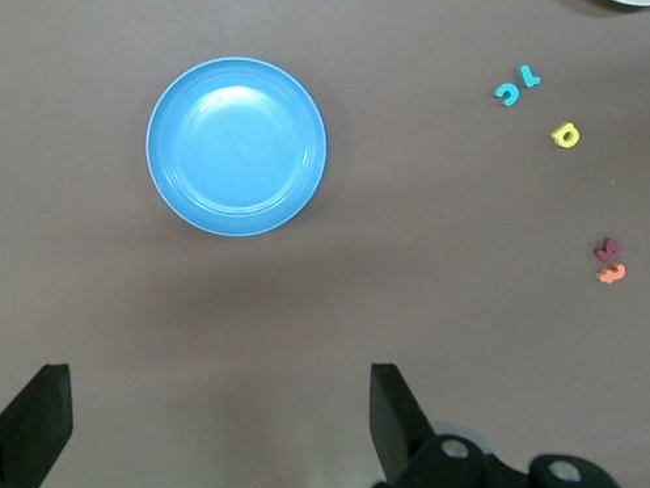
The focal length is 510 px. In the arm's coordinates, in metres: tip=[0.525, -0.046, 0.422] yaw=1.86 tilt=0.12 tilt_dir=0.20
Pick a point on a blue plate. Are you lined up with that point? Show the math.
Blue plate: pixel (237, 144)
Going straight down, the gripper lands at: (249, 161)
Offset right in the image ~ -0.013 m
Offset up in the image ~ 0.020 m
Image right, in the arm's axes = (cos(yaw), sin(yaw)) = (cos(1.86), sin(1.86)) = (-0.285, 0.958)
Image up, in the arm's axes = (-sin(yaw), cos(yaw)) = (-0.958, -0.285)
Move = offset right * image right + offset up * image up = -0.013 * (-0.285, 0.958) + 0.020 * (-0.958, -0.285) = (-0.015, -0.018) m
Target = tip + move = (0.525, -0.046) + (-0.015, -0.018) = (0.510, -0.064) m
Length of the move = sqrt((-0.015)**2 + (-0.018)**2) = 0.023 m
Lined up (within 0.02 m)? 0.023 >= 0.02, so no
